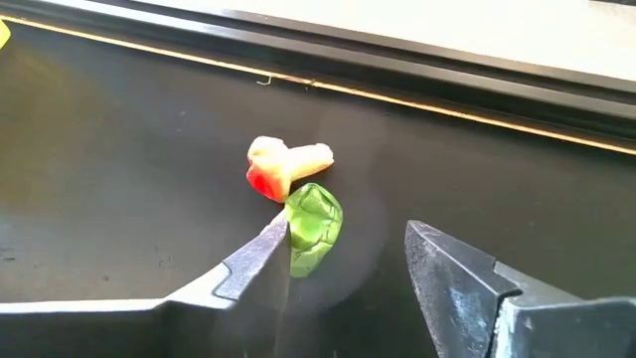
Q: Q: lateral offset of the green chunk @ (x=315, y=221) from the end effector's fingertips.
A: 1.4 cm left, more or less.
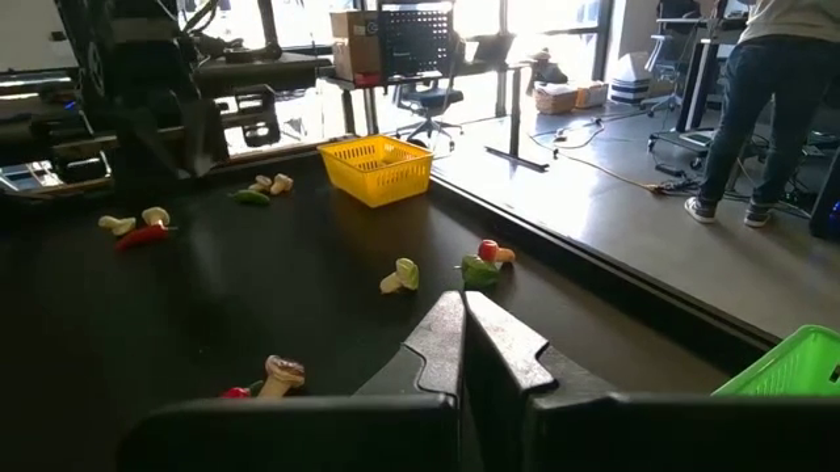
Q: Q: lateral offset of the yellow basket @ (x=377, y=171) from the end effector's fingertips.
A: 7.6 cm left, more or less.
